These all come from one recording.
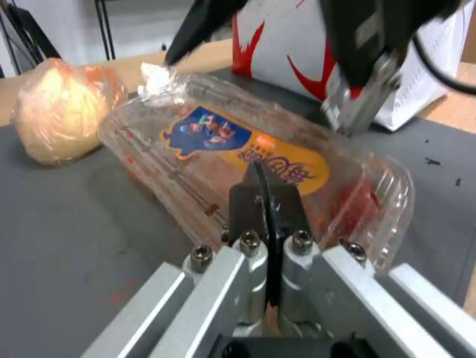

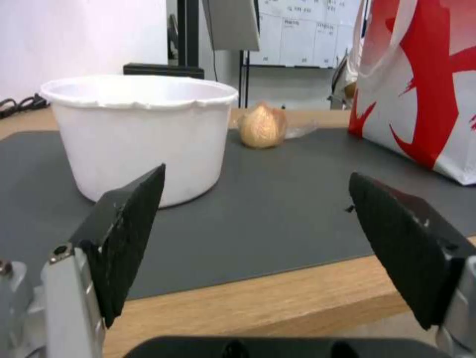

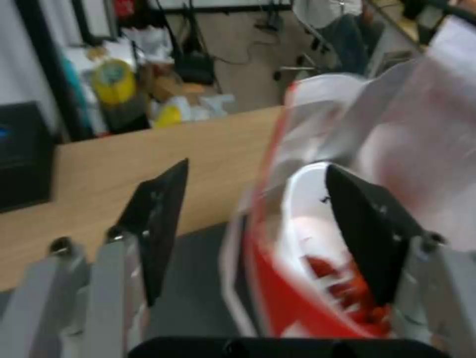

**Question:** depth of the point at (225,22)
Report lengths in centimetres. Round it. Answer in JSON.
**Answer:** {"result_cm": 278}

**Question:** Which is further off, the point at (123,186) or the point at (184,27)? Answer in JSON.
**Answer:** {"result": "point at (184,27)"}

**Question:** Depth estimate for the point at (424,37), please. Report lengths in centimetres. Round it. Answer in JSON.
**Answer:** {"result_cm": 114}

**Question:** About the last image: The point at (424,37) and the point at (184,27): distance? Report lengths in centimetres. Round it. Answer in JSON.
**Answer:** {"result_cm": 204}

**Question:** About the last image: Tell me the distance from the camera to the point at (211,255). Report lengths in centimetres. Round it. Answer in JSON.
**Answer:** {"result_cm": 45}

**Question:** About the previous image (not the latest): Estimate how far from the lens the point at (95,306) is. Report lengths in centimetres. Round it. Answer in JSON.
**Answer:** {"result_cm": 8}

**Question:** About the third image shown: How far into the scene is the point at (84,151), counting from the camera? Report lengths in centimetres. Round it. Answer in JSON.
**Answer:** {"result_cm": 54}

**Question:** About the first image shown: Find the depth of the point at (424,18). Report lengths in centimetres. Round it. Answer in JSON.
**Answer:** {"result_cm": 12}

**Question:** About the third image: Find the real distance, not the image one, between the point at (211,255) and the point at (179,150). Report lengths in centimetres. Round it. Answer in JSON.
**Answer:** {"result_cm": 22}

